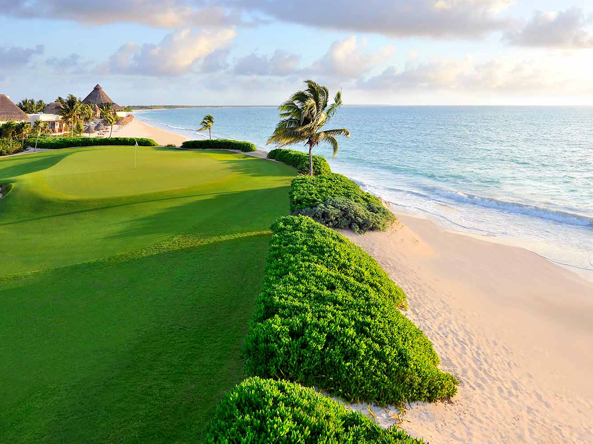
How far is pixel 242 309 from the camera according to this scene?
994cm

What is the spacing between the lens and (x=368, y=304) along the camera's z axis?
8.78m

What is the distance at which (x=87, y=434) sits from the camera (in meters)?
6.35

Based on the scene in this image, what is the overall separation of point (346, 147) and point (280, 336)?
65438 mm

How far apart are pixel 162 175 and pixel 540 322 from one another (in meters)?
23.6

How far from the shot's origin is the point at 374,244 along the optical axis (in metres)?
16.2

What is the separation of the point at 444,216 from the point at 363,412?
20.6 m

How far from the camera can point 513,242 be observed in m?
19.7

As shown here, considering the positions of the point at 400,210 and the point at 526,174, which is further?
the point at 526,174

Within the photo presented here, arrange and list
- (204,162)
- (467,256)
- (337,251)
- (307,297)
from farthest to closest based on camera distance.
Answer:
(204,162)
(467,256)
(337,251)
(307,297)

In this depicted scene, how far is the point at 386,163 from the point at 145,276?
137ft

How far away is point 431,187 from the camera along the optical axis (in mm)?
33978

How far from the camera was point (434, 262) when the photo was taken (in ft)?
54.4

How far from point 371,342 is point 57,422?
520cm

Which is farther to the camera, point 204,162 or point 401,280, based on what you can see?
point 204,162

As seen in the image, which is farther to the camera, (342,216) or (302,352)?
(342,216)

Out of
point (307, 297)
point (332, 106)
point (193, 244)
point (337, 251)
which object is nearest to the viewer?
point (307, 297)

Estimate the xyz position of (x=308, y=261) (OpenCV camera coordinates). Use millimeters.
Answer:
(339, 1045, 10495)

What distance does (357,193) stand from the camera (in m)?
20.4

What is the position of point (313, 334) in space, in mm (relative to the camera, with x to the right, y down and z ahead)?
(325, 2011, 7096)

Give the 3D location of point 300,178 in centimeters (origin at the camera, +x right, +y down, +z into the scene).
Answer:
(29, -247, 2236)

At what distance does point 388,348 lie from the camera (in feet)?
23.5

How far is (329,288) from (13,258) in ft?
35.7
